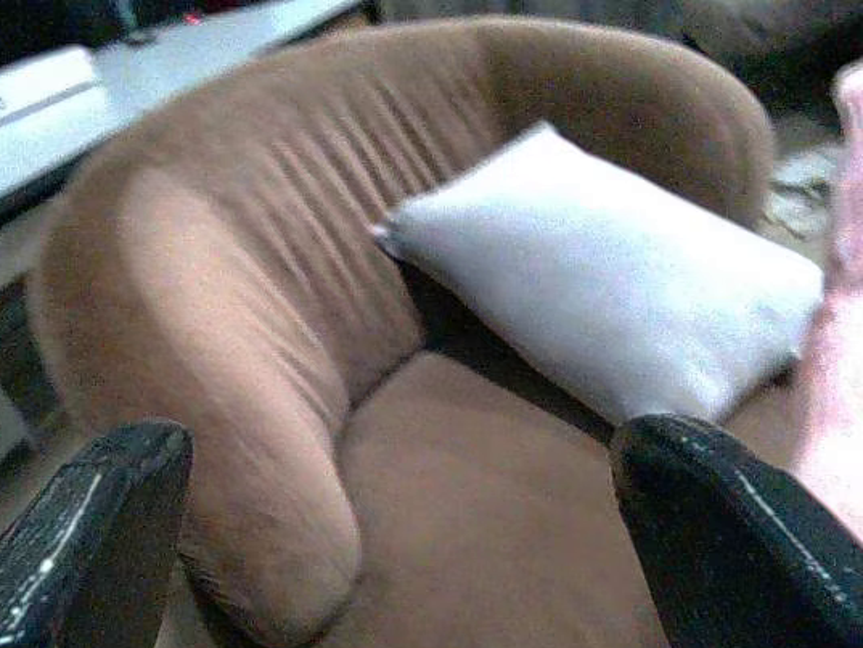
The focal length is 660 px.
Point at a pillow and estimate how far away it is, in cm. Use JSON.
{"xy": [646, 304], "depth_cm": 56.7}
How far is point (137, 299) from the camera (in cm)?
51.8
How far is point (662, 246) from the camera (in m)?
0.596
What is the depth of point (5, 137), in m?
0.880
